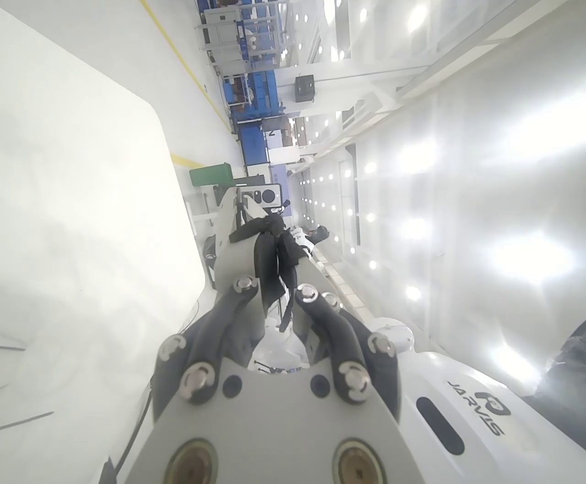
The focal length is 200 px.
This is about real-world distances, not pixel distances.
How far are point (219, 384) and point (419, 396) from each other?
40.3 centimetres

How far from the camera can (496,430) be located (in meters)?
0.25

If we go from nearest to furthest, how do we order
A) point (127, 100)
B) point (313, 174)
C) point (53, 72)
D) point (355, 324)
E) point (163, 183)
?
point (355, 324) → point (53, 72) → point (127, 100) → point (163, 183) → point (313, 174)

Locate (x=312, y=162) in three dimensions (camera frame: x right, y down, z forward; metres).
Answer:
(1.012, -2.571, 6.720)

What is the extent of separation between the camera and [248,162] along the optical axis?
6.13 m

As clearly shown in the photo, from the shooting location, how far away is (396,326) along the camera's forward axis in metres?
0.53

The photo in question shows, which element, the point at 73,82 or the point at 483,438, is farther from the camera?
the point at 73,82

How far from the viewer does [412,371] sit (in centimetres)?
36.1

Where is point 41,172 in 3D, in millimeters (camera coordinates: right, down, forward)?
(-328, -93, 279)

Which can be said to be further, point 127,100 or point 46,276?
point 127,100

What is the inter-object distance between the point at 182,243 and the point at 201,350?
25.41 inches

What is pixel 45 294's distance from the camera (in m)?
0.26

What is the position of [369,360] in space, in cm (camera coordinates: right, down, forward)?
(3.0, 4.1, 7.0)

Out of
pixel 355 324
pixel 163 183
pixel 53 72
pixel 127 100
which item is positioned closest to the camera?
pixel 355 324

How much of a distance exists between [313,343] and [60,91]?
1.685 feet

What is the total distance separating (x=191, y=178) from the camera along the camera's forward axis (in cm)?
254.3

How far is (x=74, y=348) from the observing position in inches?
11.09

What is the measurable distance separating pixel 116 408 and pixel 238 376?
16.95 inches

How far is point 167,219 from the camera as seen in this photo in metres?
0.58

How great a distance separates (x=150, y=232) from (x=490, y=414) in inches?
26.84

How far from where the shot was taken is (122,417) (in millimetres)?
336

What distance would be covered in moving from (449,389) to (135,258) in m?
0.60
